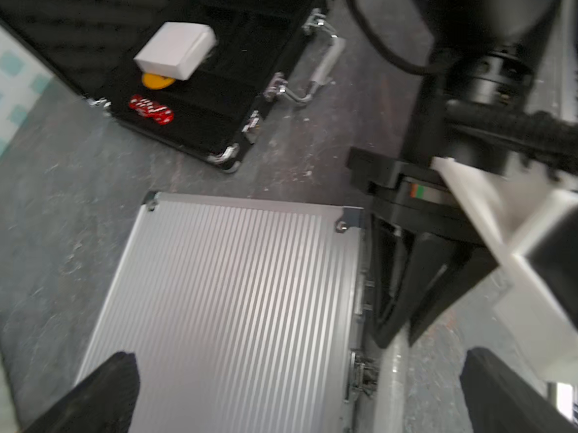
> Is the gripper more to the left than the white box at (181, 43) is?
No.
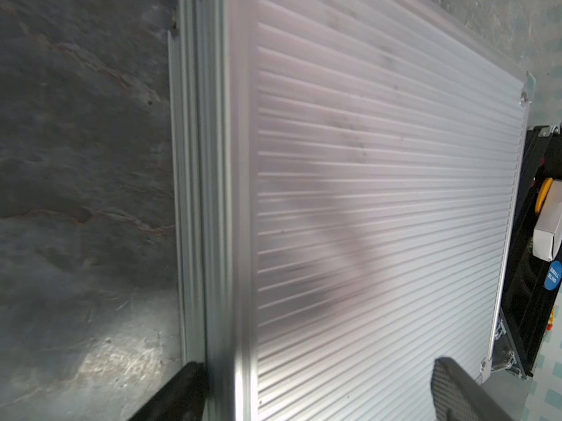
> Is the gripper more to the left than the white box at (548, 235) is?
Yes.
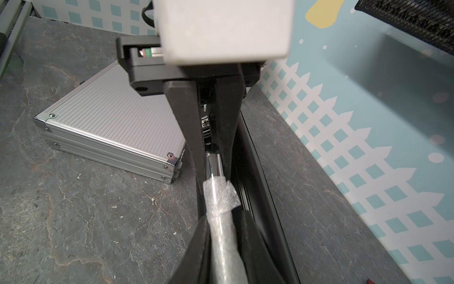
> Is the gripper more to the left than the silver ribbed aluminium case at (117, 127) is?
No.
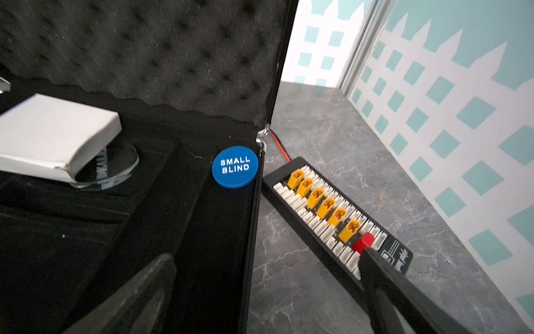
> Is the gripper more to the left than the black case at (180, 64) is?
No.
